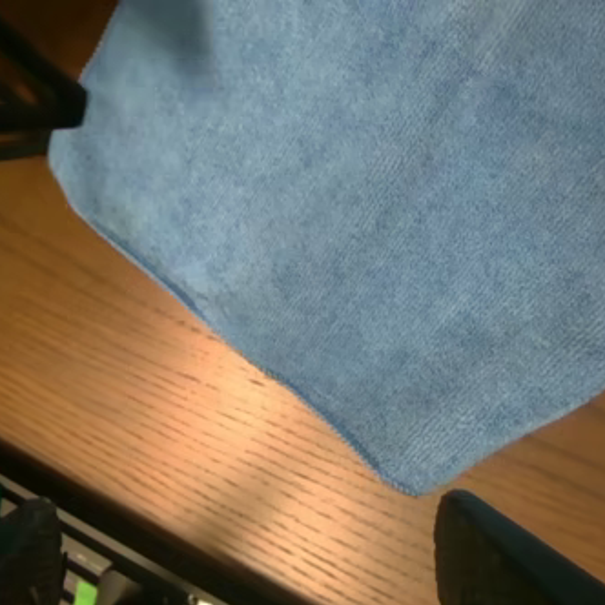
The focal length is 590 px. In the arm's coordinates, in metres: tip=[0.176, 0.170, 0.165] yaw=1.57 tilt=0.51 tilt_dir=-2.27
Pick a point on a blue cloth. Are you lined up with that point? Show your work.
Blue cloth: pixel (451, 192)
Where the gripper would land: (401, 366)
Offset right in the picture ≈ 0.018 m
Offset up in the picture ≈ 0.073 m
Picture right, in the arm's axes = (cos(yaw), sin(yaw)) = (cos(1.57), sin(1.57)) = (0.001, 1.000)
Picture up, in the arm's axes = (-sin(yaw), cos(yaw)) = (-1.000, 0.001)
Move = offset right * picture right + offset up * picture up = 0.018 * (0.001, 1.000) + 0.073 * (-1.000, 0.001) = (-0.073, 0.018) m
New position = tip + move = (0.176, 0.170) + (-0.073, 0.018) = (0.103, 0.188) m
Length of the move = sqrt((-0.073)^2 + 0.018^2) = 0.075 m
Lined up (within 0.02 m)? 0.075 >= 0.02, so no
